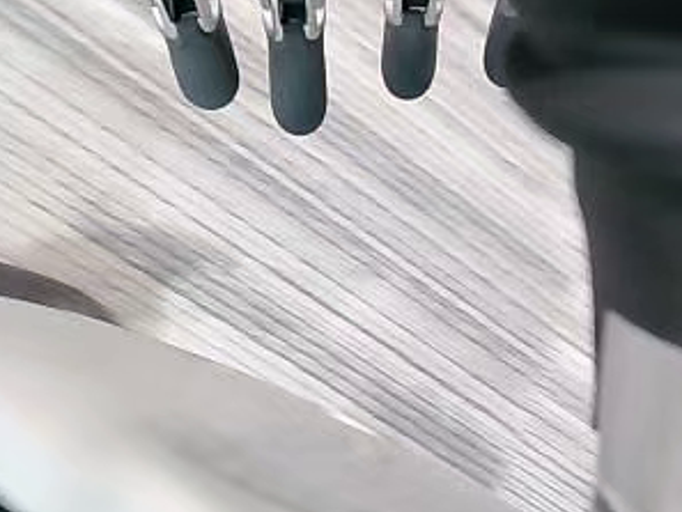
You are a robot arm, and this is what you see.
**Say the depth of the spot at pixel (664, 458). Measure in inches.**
~3 inches

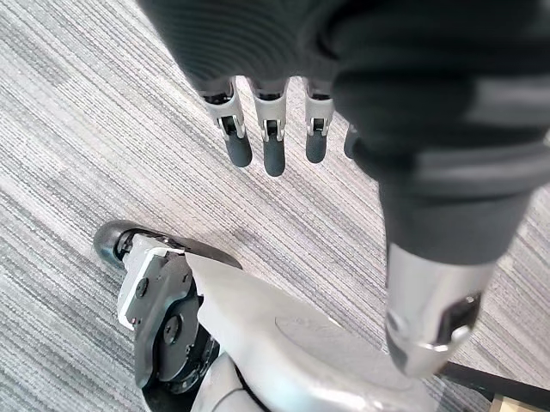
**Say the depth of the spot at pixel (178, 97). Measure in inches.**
~17 inches

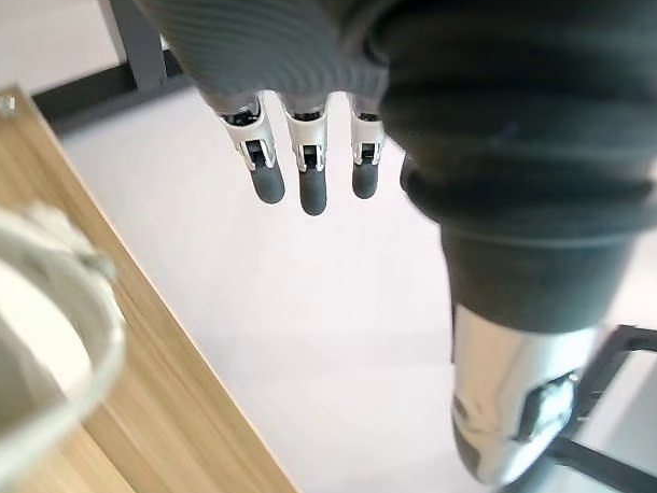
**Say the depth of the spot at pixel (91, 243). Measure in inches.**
~7 inches

